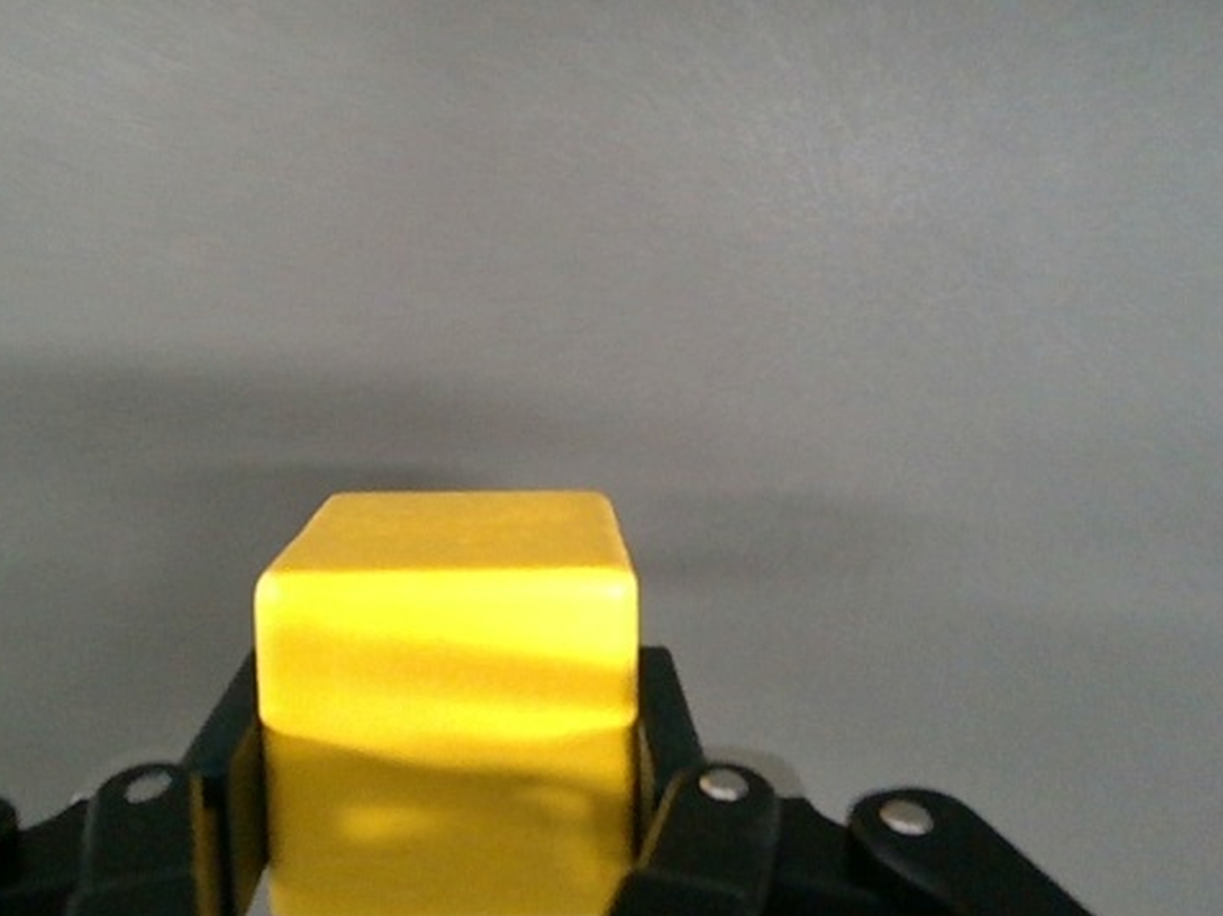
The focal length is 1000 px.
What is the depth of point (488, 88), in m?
0.254
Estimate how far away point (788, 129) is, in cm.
25.6
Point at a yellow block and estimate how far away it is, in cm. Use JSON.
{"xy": [449, 637], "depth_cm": 12.8}
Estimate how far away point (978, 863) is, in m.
0.099
